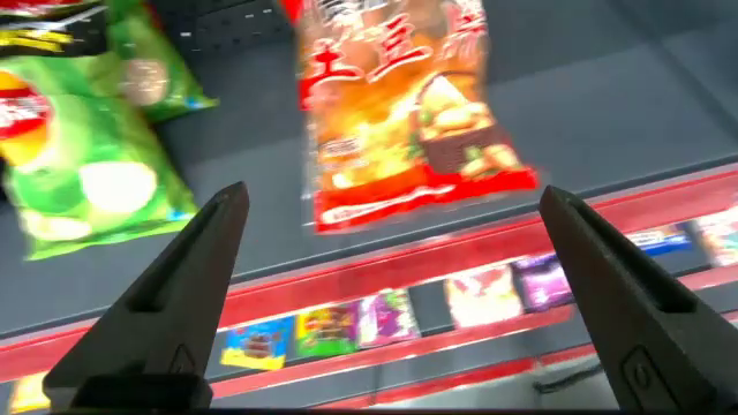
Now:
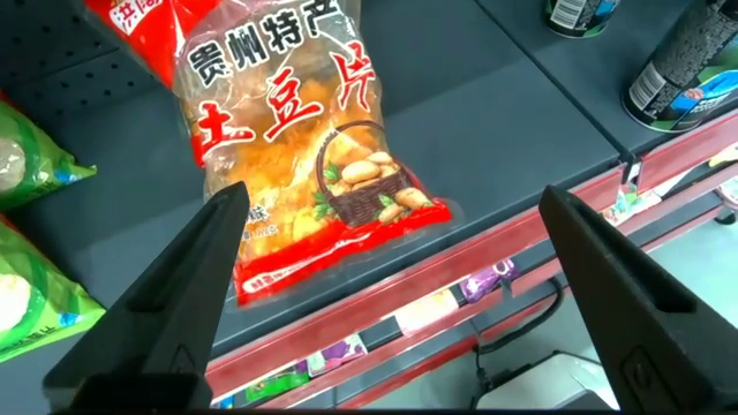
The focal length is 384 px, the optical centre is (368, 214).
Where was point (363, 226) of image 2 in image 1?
[447, 176]
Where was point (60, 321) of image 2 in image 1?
[172, 214]
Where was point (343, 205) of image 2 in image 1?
[431, 150]
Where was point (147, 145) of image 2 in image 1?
[262, 87]
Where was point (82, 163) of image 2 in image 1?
[208, 94]
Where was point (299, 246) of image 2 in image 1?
[381, 185]
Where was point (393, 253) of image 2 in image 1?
[471, 210]
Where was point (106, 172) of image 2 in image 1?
[227, 105]
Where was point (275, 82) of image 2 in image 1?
[389, 26]
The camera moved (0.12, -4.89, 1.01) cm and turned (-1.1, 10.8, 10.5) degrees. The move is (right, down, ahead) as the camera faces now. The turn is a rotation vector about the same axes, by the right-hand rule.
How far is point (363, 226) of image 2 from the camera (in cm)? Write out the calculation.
Same point in image 1: (447, 176)
Lens distortion: small
Without the rotation = (447, 176) rotated by (1.1, -10.8, -10.5) degrees = (365, 162)
Disparity in y = 162 - 226 = -64 px
Pixels from centre = 162 - 214 = -52 px
Depth = (focal length * move down - pixels from centre * move ahead) / disparity = (384 * (-4.89) - (-52) * 1.01) / (-64) = (-1877.76 - (-52.52)) / (-64) = -1825.24 / (-64) = 28.5 cm
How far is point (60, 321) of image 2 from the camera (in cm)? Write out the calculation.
Same point in image 1: (172, 214)
Lens distortion: small
Without the rotation = (172, 214) rotated by (1.1, -10.8, -10.5) degrees = (74, 254)
Disparity in y = 254 - 321 = -67 px
Pixels from centre = 254 - 214 = 40 px
Depth = (focal length * move down - pixels from centre * move ahead) / disparity = (384 * (-4.89) - 40 * 1.01) / (-67) = (-1877.76 - 40.4) / (-67) = -1918.16 / (-67) = 28.6 cm
